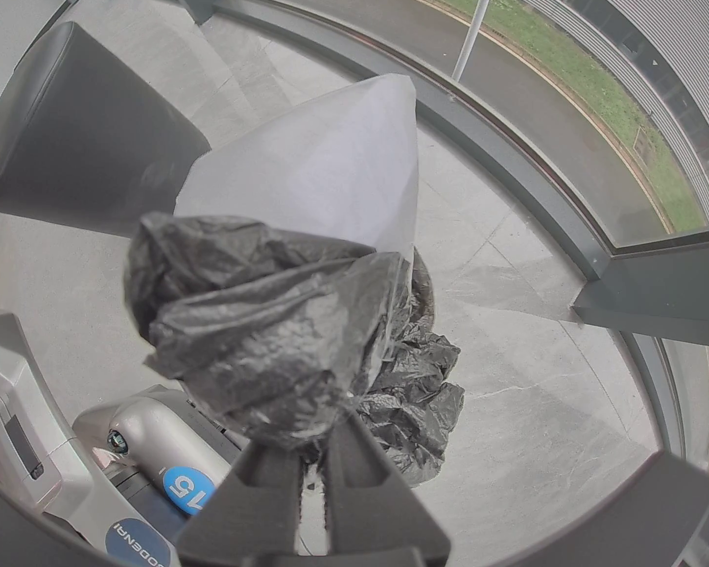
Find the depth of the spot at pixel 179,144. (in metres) 0.368 metres
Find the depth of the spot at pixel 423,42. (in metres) 0.401 metres
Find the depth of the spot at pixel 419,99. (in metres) 0.477 metres
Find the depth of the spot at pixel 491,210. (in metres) 0.519 metres
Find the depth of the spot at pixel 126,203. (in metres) 0.312 metres
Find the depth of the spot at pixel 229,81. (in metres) 0.533 metres
